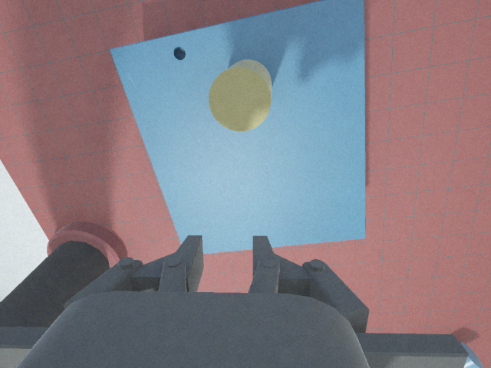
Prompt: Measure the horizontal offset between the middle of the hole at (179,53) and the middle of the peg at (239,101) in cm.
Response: 4.9 centimetres

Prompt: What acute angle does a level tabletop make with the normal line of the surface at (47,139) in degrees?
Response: 90°

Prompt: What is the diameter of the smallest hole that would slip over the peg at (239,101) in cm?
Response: 3.1 centimetres

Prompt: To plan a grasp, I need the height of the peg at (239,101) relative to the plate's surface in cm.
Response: 5.5 centimetres

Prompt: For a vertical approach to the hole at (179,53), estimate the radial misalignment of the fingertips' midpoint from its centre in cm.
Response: 8.2 centimetres

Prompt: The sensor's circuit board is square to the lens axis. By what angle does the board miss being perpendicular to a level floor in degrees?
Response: 62°

